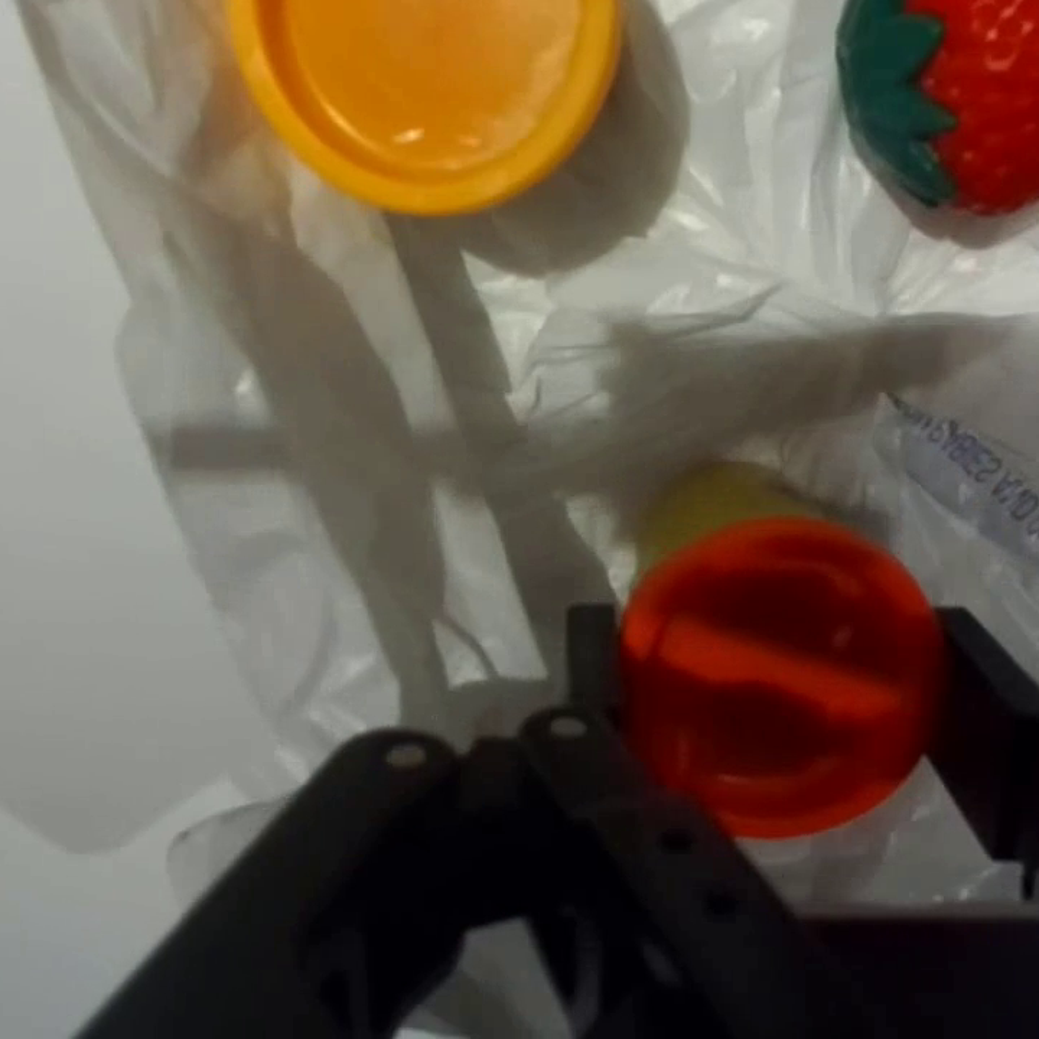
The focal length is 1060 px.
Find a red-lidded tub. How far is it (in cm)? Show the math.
Position in the image: (784, 723)
Edge pixels: (638, 565), (913, 771)
Apparent span = √((913 - 638)² + (771 - 565)²) = 344 px
Actual span ≈ 4.9 cm
Distance from the camera = focal length × actual span / apparent span = 1060 × 4.9 / 344 = 15.1 cm
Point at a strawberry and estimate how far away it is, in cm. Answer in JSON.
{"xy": [1020, 103], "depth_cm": 13.8}
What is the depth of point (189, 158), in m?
0.132
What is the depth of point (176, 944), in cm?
8.9
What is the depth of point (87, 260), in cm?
21.3
